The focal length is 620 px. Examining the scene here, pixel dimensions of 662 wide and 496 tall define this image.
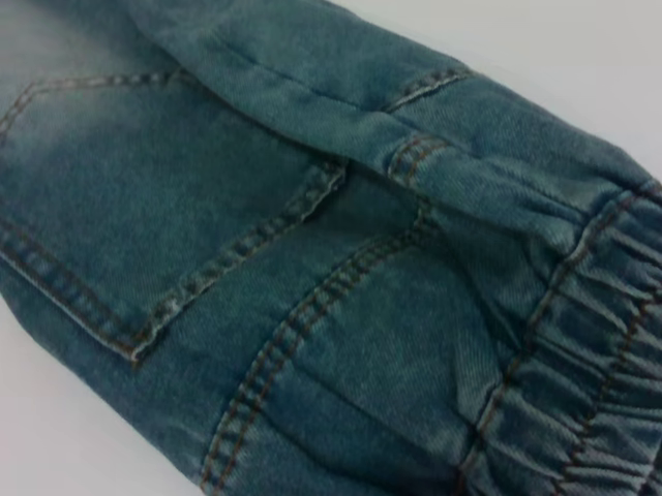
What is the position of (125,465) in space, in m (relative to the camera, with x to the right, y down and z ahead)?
(-0.079, 0.081, 0.236)

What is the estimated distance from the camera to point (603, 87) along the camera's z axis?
27.5cm

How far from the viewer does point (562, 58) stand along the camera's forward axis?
286 mm

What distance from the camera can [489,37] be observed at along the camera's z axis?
29.9cm

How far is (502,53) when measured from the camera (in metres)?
0.294

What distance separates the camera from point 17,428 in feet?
0.824

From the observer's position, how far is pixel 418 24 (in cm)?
31.3

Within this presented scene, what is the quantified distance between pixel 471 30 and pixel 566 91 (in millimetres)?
58

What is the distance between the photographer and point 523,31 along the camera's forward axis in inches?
11.69

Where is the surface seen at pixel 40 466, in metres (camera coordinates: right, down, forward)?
(-0.114, 0.084, 0.243)

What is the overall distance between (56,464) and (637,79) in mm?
286

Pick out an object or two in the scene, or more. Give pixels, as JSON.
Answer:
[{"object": "waist band", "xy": [579, 350]}, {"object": "stitched pocket", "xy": [155, 238]}]

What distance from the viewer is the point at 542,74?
284 mm

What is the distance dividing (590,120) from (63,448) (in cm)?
25.2
